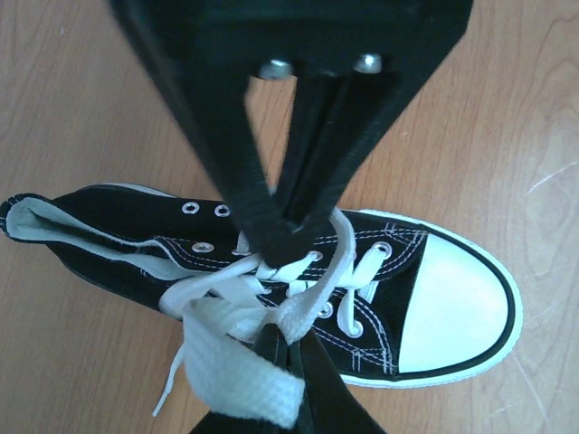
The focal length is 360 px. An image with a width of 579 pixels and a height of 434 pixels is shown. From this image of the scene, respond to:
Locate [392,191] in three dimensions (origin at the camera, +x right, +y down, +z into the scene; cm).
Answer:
(6.3, -1.7, 21.1)

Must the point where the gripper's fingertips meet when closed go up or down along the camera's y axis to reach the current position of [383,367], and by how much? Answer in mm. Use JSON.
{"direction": "down", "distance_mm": 37}

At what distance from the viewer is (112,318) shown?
22.3 centimetres

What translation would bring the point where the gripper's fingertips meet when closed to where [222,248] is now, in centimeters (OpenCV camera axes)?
(-2.9, -2.1, 6.4)

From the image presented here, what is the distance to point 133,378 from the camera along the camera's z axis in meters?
0.216

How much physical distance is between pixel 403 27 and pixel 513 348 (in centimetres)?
19.3

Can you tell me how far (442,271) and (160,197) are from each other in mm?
149

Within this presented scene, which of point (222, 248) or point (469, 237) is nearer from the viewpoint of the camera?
point (222, 248)

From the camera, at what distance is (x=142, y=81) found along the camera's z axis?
24.5 centimetres

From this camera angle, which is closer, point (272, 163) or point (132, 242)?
point (132, 242)

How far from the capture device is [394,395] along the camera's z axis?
0.639ft

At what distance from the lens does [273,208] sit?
88 millimetres

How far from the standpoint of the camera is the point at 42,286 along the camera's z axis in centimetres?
23.3

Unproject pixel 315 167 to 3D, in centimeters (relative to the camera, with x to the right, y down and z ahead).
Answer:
(0.8, -1.4, 9.6)

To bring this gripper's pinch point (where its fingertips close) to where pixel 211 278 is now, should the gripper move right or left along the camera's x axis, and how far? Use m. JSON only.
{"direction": "left", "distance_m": 0.032}

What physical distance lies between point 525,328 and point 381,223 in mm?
102

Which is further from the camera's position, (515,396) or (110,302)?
(110,302)

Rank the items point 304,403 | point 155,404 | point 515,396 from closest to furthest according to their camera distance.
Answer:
point 304,403, point 515,396, point 155,404

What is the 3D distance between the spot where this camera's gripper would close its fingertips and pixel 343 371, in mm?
93

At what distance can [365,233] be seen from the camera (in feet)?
0.563

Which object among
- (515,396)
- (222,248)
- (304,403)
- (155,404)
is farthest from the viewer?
(155,404)

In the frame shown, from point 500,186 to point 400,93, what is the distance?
6.29 inches

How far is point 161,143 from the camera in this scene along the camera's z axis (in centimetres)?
23.6

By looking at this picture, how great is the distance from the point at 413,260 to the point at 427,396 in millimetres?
85

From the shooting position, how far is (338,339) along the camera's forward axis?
0.172 metres

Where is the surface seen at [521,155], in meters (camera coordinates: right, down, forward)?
(0.137, -0.037, 0.204)

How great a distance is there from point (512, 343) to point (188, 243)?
154 millimetres
